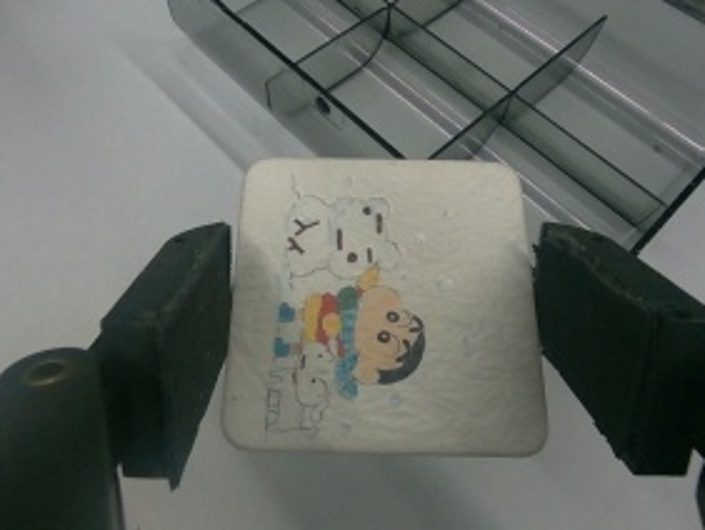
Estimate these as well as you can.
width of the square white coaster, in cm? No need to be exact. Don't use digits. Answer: Five centimetres.
